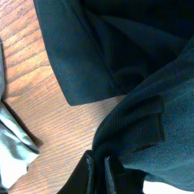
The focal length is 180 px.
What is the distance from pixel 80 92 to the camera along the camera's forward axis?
192 mm

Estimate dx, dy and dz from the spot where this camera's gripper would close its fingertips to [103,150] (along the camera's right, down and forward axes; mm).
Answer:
(3, -4, 3)

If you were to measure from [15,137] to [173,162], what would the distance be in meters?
0.190

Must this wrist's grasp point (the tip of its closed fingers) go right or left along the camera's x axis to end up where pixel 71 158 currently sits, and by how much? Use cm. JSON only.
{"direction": "left", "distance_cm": 3.3}

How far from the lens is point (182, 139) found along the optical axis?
0.131 meters

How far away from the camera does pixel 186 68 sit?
109 mm

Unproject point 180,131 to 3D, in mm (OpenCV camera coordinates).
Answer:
(63, 26, 130)

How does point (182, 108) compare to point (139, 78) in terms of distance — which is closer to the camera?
point (182, 108)

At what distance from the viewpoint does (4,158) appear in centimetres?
22.0

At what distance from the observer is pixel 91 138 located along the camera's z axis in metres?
0.213

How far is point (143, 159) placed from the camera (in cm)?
11.8

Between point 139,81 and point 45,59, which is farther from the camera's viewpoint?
point 45,59

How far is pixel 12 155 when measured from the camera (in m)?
0.218

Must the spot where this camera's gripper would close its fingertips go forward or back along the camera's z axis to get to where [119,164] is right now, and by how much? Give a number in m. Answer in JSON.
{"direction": "back", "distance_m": 0.022}

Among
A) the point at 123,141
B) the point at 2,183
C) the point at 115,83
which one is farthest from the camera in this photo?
the point at 2,183

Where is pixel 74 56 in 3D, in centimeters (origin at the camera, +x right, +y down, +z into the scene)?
(-2.3, -4.1, 17.9)

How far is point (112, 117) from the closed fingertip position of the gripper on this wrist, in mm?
25

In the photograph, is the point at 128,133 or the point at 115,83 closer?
the point at 128,133

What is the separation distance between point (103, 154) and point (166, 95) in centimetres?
5.7

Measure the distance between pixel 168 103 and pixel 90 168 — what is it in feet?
0.262

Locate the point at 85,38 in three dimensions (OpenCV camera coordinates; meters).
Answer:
(-0.011, -0.057, 0.172)

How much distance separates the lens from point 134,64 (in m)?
0.167

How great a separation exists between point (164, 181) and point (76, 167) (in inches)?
6.06

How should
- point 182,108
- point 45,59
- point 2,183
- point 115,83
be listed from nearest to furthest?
point 182,108 < point 115,83 < point 45,59 < point 2,183

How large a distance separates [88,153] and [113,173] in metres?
0.023

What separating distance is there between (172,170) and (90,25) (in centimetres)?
15.0

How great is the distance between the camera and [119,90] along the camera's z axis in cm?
17.8
